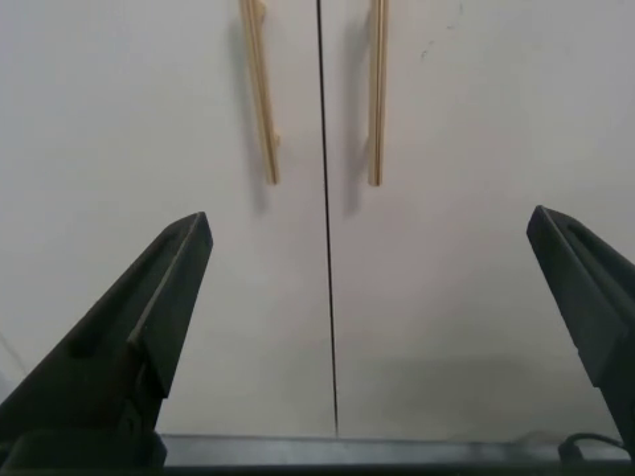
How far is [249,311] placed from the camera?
1.512 ft

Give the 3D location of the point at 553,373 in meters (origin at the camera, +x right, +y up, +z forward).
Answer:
(0.291, -0.167, 0.513)

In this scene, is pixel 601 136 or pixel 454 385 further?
pixel 454 385

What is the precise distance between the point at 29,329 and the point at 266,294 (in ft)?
0.919

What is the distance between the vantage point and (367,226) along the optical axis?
38.2cm

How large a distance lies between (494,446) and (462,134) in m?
0.551

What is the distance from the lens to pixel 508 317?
450mm

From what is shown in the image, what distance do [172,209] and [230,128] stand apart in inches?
3.84

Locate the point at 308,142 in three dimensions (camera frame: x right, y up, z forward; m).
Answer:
(-0.007, 0.074, 0.333)

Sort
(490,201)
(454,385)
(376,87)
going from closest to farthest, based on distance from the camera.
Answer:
(376,87) → (490,201) → (454,385)

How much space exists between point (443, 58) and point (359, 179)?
0.360 feet

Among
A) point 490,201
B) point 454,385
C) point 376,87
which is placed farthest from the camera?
point 454,385

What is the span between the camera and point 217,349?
508 millimetres

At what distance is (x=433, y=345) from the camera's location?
19.17 inches

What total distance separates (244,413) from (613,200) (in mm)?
510

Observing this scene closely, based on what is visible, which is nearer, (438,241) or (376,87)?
(376,87)

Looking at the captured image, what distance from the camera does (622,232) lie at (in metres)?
0.370

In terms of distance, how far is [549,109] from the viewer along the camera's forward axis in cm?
30.5

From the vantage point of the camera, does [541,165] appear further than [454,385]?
No

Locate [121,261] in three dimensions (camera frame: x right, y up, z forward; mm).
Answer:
(-188, -22, 422)

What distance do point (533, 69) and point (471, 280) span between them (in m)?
0.204

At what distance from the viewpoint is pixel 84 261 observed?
0.425 metres

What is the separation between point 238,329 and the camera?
481mm
